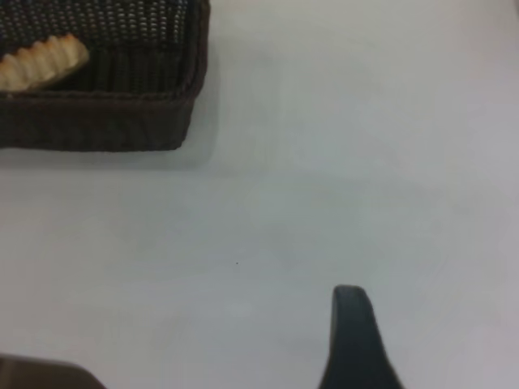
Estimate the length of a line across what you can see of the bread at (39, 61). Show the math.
True size ≈ 5.4 cm
Edges: (33, 43), (49, 85)
Size in the image = sqrt((49 - 33)^2 + (85 - 43)^2) = 45 px
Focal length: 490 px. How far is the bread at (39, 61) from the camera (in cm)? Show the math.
Distance from the camera = focal length * true size / size in the image = 490 * 5.4 / 45 = 58.8 cm
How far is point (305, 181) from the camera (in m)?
0.554
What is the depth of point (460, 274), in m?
0.504
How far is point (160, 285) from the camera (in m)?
0.485
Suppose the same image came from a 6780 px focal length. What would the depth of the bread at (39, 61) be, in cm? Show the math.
Distance from the camera = focal length * true size / size in the image = 6780 * 5.4 / 45 = 813.6 cm
